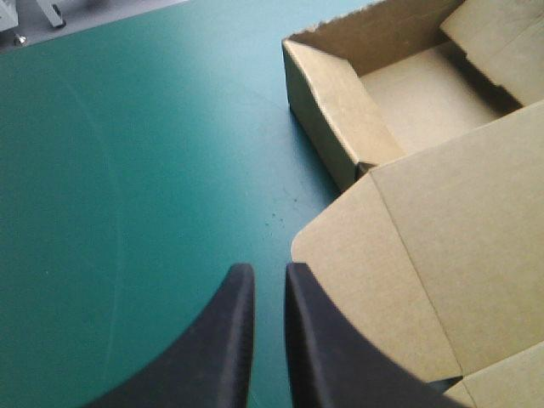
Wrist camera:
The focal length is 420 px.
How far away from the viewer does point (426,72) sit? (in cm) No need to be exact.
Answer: 53
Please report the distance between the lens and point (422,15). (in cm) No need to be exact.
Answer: 50
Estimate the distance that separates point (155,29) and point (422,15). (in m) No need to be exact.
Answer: 0.38
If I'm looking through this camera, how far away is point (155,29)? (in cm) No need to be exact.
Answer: 64
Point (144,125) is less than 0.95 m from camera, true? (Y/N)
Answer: Y
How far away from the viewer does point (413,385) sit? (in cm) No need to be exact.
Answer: 6
